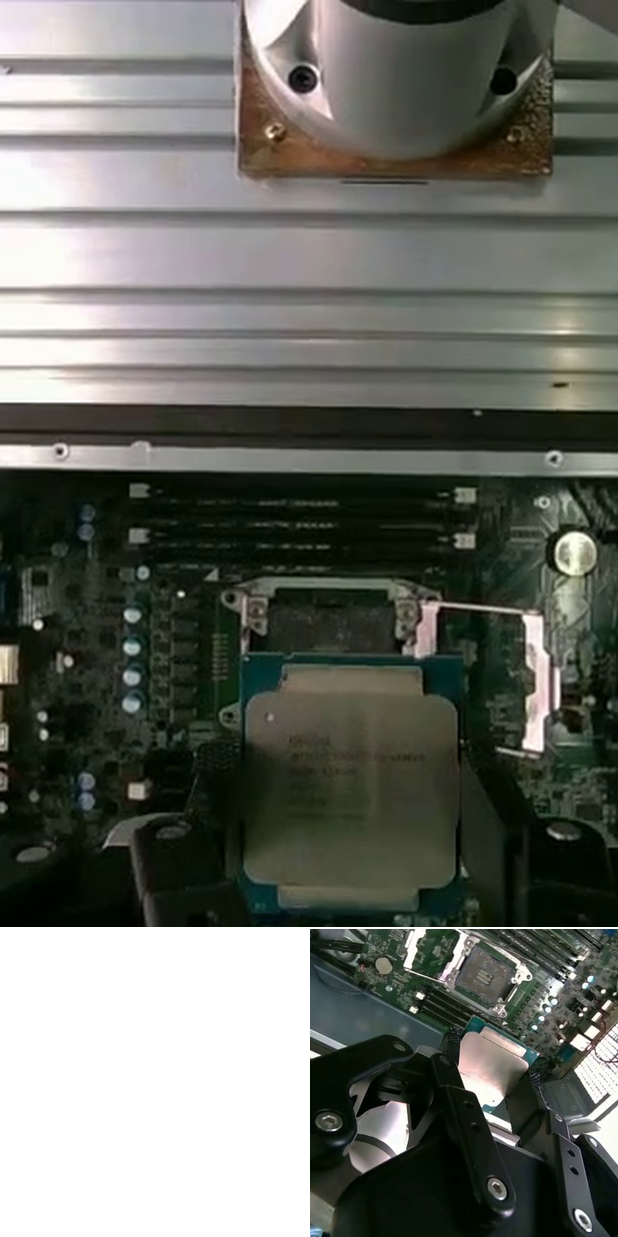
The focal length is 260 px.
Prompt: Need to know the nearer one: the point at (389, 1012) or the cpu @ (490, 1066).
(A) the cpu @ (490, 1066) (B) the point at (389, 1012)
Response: A

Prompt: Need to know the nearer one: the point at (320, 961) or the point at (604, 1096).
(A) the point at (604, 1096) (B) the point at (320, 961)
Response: A

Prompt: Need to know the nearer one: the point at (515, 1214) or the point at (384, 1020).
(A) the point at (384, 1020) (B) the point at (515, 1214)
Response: B

